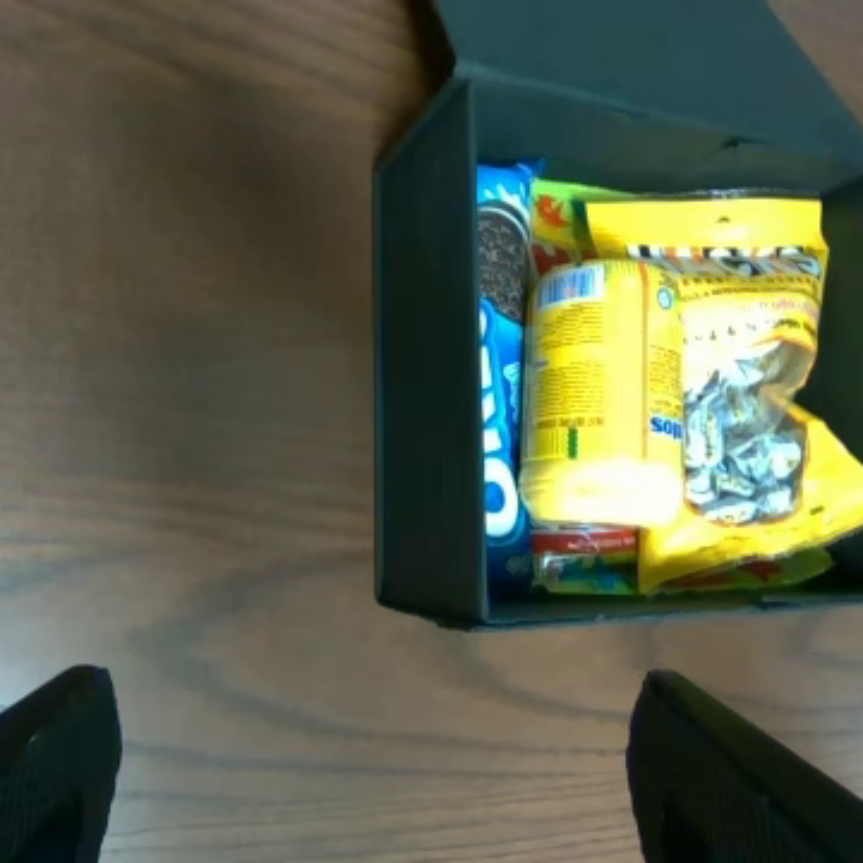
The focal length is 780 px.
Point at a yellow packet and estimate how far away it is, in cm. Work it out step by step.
Location: (785, 492)
Edge pixels: (718, 201), (768, 557)
Size in pixels = √((768 - 718)² + (557 - 201)²) = 359 px
Physical size ≈ 15.0 cm
Depth = focal length × physical size / size in pixels = 780 × 15.0 / 359 = 32.6 cm
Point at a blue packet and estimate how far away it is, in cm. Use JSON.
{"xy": [502, 236], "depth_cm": 29.5}
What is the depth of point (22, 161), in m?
0.281
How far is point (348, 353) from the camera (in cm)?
31.8
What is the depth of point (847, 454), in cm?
32.0
